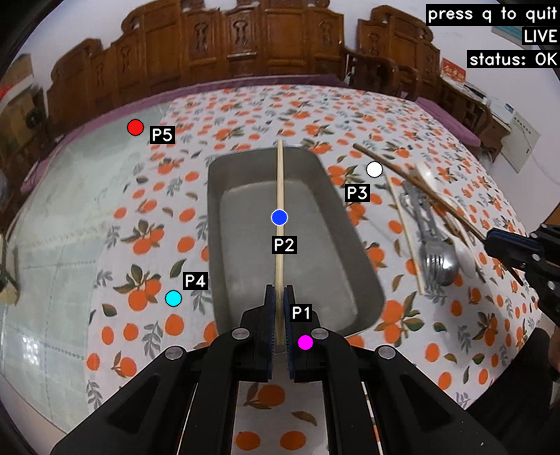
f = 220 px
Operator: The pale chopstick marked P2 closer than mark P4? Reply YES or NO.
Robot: YES
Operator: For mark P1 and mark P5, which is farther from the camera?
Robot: mark P5
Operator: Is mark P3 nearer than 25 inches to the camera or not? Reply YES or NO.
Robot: YES
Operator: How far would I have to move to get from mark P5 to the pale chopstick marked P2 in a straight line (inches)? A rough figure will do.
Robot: 21
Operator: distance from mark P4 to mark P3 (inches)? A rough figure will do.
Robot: 13
